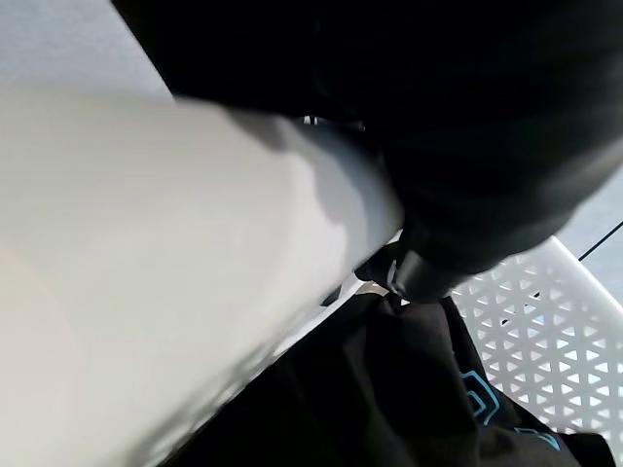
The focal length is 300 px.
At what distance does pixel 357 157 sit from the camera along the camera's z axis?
0.070 metres

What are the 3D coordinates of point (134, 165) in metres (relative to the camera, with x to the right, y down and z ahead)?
(-0.027, -0.013, 0.045)

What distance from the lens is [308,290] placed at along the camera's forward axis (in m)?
0.066

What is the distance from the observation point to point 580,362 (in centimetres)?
18.6

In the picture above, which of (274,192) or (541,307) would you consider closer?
(274,192)

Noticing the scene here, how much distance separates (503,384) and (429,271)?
177 millimetres

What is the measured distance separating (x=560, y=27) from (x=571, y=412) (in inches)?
9.22

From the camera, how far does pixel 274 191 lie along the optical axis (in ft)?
0.189

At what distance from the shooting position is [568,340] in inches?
7.50

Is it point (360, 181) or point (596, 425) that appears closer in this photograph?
point (360, 181)

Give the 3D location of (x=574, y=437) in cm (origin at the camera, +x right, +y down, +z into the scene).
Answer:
(15.3, 11.0, 17.9)

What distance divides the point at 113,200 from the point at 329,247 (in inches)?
1.58

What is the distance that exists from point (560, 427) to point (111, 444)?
245 millimetres

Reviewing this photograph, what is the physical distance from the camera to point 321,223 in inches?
2.53

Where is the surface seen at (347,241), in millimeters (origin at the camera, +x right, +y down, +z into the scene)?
(7, -2, 71)

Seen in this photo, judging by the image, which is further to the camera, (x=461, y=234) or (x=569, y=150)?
(x=461, y=234)

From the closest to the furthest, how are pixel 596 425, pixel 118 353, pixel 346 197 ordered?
pixel 118 353
pixel 346 197
pixel 596 425

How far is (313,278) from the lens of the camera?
66 millimetres

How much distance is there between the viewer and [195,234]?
5.0cm

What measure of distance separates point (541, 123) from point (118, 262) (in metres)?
0.067

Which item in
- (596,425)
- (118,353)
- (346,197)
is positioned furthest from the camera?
(596,425)

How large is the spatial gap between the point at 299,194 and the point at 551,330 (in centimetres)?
21.4

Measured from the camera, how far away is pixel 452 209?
65mm
